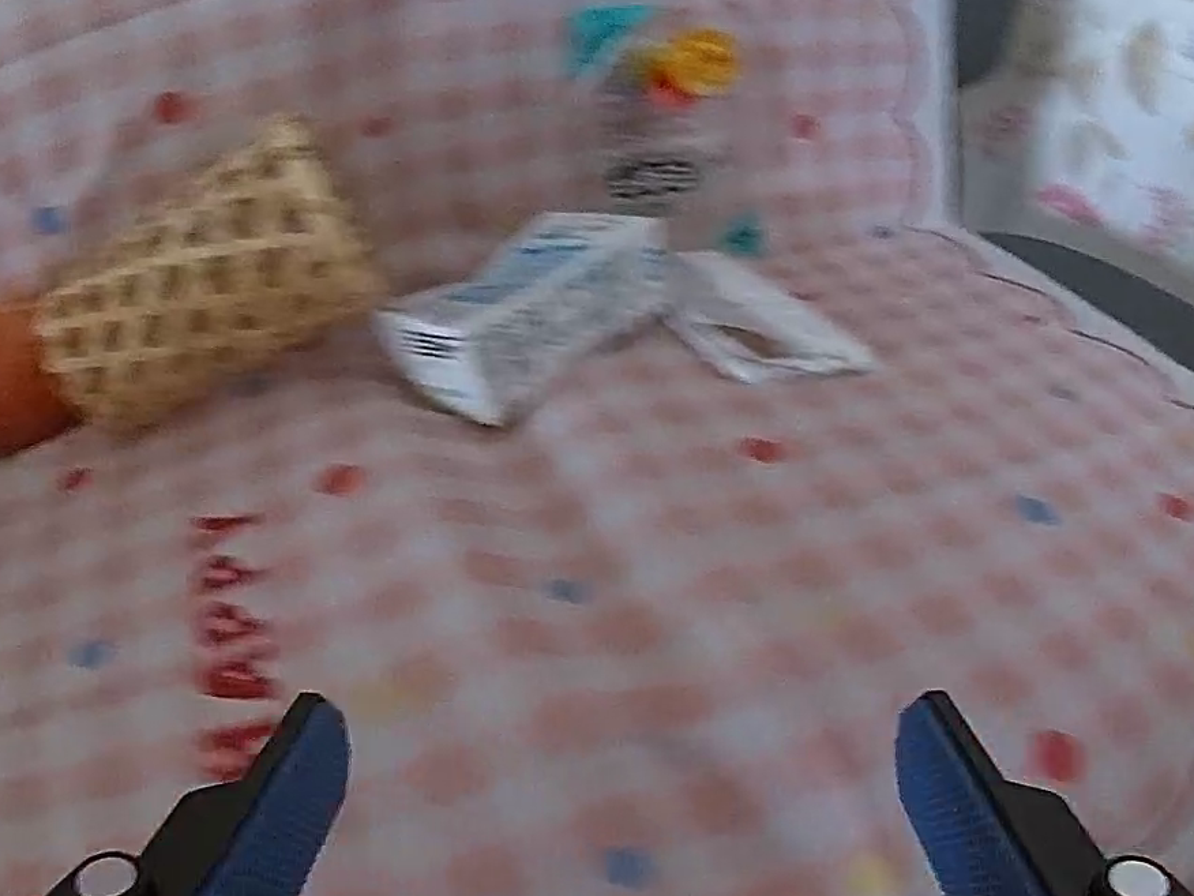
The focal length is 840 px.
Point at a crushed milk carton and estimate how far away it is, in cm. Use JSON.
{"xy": [575, 281], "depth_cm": 31.2}
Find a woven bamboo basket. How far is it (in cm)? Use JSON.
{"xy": [250, 262], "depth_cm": 26.9}
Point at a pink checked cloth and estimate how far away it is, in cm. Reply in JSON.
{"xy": [620, 644], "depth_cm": 22.3}
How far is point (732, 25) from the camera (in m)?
0.39
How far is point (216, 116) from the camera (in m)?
0.30
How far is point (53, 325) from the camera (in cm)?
26.5
